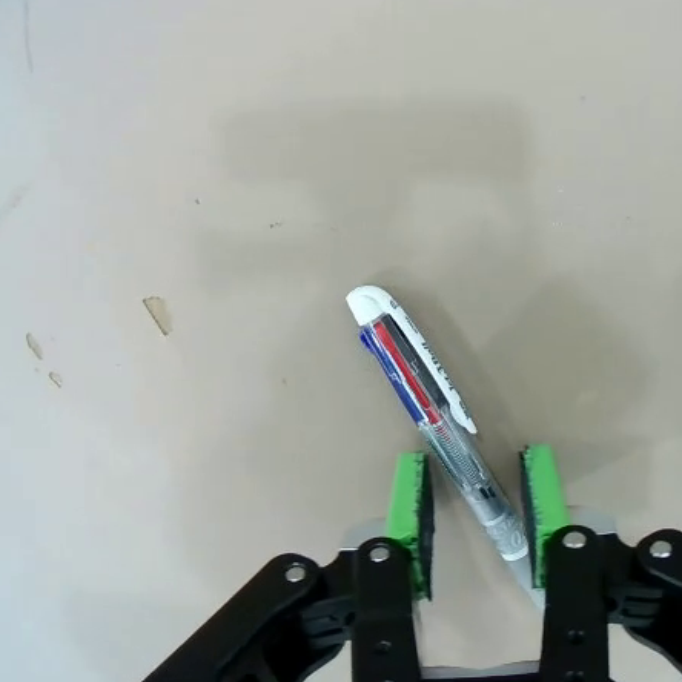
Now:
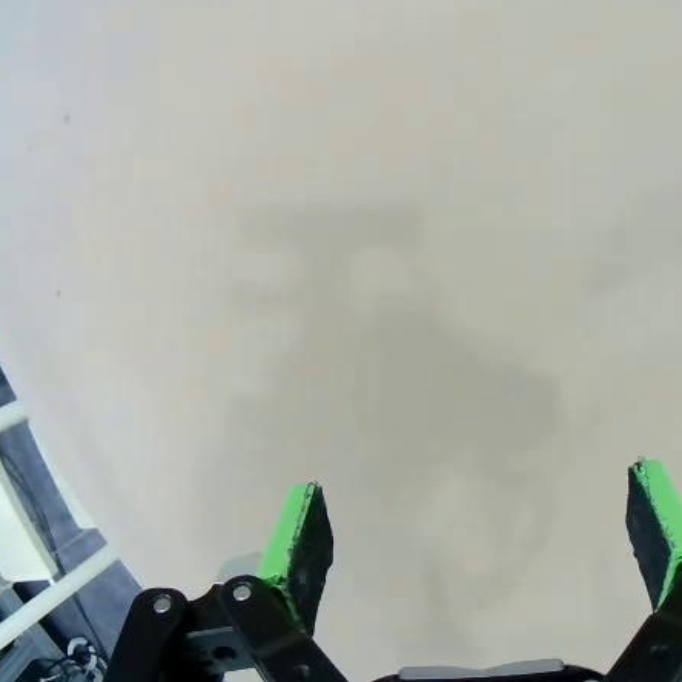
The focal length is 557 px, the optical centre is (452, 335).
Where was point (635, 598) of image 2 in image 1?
out of view
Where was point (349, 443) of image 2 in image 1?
out of view
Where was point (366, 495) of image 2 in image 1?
out of view
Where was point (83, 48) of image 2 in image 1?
out of view
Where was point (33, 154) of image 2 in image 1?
out of view
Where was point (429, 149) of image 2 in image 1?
[141, 580]
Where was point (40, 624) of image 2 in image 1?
hidden
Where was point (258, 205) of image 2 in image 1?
[30, 590]
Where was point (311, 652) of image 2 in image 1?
on the gripper
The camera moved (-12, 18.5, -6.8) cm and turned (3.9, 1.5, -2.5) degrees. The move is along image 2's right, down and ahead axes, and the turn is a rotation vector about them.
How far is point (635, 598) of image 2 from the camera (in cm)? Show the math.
Same point in image 1: out of view, so can't triangulate
Depth by eye ≈ 29.2 cm
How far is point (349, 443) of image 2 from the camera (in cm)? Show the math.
Same point in image 1: out of view, so can't triangulate
Depth by eye ≈ 26.9 cm
